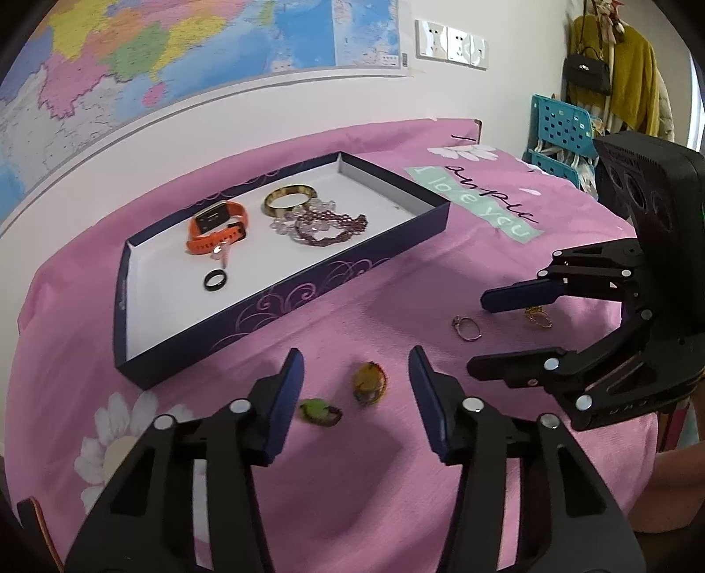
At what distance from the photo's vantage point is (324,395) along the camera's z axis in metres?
0.145

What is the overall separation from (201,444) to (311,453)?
7.3 cm

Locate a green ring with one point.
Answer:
[319,412]

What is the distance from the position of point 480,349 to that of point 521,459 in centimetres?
10.4

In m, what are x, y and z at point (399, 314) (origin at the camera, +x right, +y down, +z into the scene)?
(0.031, 0.021, 0.184)

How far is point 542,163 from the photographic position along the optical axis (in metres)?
0.731

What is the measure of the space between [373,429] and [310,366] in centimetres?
5.4

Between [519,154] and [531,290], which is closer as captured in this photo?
[531,290]

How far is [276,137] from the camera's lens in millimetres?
361

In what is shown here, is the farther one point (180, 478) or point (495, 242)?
point (495, 242)

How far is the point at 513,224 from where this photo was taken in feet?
0.855

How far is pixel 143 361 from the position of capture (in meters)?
0.128

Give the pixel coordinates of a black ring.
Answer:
(215,280)

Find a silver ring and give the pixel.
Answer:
(467, 329)

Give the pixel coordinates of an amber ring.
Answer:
(369, 382)

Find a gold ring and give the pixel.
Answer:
(538, 317)

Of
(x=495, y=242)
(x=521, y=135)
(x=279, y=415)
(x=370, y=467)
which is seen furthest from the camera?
(x=521, y=135)

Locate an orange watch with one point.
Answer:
(216,226)

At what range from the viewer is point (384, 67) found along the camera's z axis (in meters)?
0.368

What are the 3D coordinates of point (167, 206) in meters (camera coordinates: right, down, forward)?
(-0.261, -0.109, 0.301)

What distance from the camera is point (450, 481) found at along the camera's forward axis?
104mm

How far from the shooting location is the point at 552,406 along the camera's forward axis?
12.3cm
